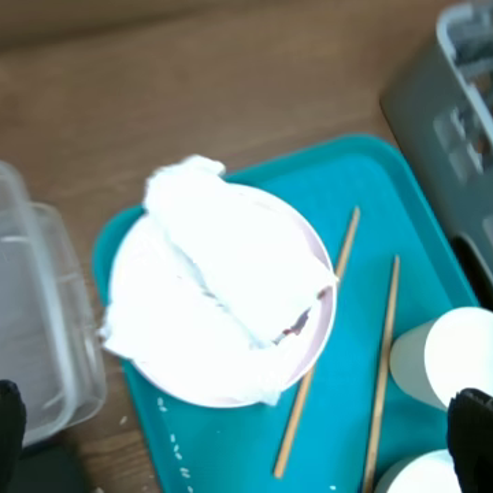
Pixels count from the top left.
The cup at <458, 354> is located 10.4 inches from the end effector's fingertips.
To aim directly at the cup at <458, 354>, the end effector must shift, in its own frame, down.
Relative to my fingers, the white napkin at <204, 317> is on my left.
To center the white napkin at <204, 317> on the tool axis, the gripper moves 1.1 inches left and 5.8 inches down.
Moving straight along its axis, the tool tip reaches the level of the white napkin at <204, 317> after 9.6 inches.
